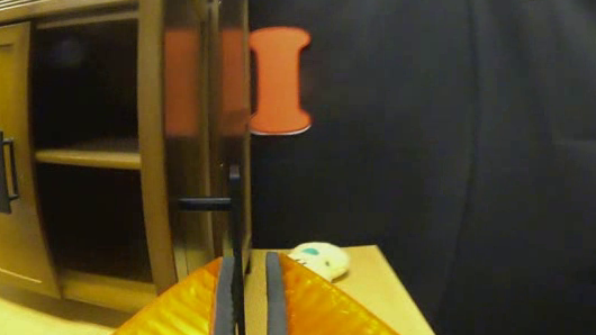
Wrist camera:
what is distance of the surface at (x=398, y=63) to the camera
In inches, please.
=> 38.5
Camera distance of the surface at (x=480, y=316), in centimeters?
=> 97.1
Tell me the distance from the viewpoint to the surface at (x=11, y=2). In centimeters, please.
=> 37.9
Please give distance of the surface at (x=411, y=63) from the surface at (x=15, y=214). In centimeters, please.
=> 104.9
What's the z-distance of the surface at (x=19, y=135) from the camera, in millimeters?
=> 430
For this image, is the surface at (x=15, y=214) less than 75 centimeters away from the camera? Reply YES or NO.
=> YES
